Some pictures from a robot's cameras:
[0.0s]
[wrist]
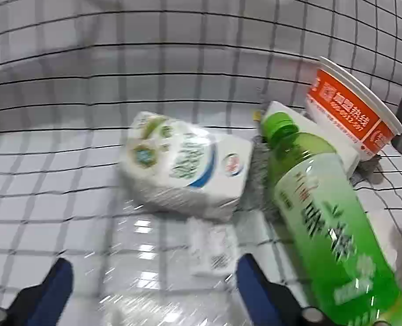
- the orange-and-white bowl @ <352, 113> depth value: 26 cm
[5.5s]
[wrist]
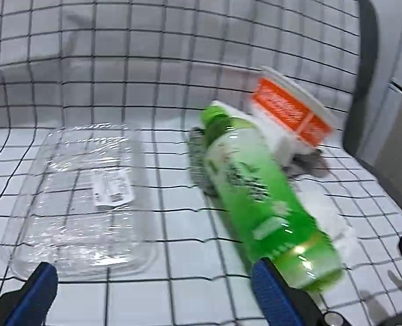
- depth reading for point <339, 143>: 51 cm
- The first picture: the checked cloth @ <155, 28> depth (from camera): 28 cm
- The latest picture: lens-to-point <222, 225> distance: 25 cm
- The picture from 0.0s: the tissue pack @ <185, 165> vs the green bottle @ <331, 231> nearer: the green bottle
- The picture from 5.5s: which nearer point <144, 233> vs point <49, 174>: point <144, 233>
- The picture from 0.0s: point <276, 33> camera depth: 32 cm
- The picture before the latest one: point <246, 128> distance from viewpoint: 38 cm
